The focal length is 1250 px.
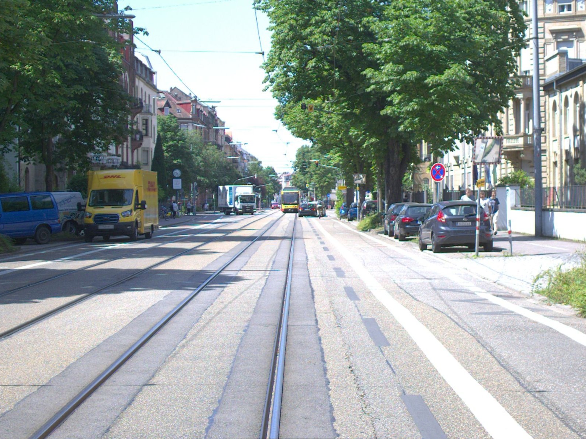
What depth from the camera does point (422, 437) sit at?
26.0ft

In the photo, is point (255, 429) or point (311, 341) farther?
point (311, 341)

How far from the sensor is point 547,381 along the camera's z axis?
10633mm

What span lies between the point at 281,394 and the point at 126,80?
50669 millimetres

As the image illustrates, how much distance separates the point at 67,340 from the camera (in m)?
13.4

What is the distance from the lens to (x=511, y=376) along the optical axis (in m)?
10.8

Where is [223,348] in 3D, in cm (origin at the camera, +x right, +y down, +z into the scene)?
(-69, 129, 1258)

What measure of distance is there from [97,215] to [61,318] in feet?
106

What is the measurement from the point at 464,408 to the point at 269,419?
4.80 ft

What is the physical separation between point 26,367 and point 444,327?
5.49 metres

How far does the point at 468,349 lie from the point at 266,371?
2720mm

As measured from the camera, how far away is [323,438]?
312 inches

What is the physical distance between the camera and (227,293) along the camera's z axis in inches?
773

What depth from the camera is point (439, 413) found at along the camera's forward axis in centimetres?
893

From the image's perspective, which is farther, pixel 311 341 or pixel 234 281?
pixel 234 281

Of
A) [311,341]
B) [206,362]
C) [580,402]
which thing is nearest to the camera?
[580,402]

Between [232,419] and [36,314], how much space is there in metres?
8.30

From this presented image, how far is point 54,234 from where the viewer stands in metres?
46.4

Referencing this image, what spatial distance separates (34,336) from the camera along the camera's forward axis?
13.9 meters

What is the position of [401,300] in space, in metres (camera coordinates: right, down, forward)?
(1.65, 1.22, 19.12)

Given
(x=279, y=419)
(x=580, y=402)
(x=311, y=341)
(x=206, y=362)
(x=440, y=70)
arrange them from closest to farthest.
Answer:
(x=279, y=419), (x=580, y=402), (x=206, y=362), (x=311, y=341), (x=440, y=70)

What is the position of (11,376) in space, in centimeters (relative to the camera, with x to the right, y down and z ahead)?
(-237, 132, 1062)

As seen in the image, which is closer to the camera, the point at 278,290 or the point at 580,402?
the point at 580,402
